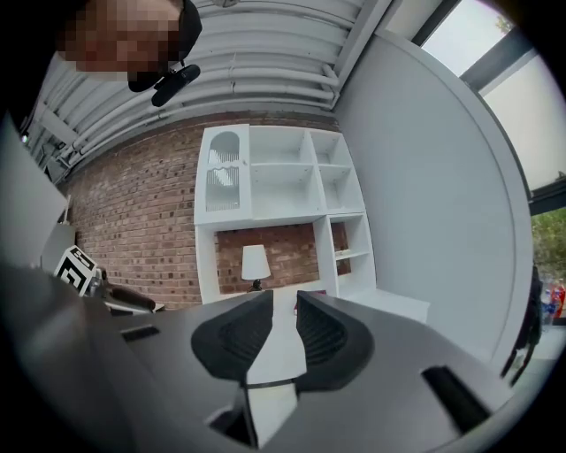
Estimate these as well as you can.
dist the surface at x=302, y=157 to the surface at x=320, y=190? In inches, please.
14 in
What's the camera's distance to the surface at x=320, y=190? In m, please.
0.77 m
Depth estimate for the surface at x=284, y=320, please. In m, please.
0.56 m
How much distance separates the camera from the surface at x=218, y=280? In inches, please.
34 in
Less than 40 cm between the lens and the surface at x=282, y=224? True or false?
False
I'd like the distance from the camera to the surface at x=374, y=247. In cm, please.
106 cm
